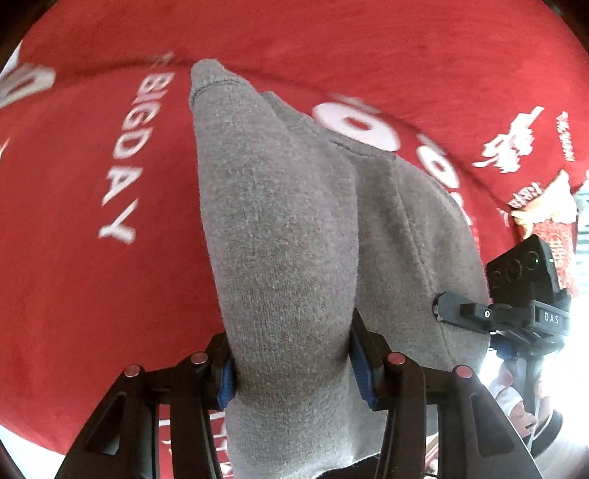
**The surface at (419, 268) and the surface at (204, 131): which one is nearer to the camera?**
The surface at (204, 131)

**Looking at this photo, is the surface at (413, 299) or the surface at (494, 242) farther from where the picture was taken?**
The surface at (494, 242)

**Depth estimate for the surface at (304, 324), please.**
Approx. 0.083 meters

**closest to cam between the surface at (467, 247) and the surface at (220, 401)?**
The surface at (220, 401)

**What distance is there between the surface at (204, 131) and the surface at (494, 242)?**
Approx. 0.728 meters

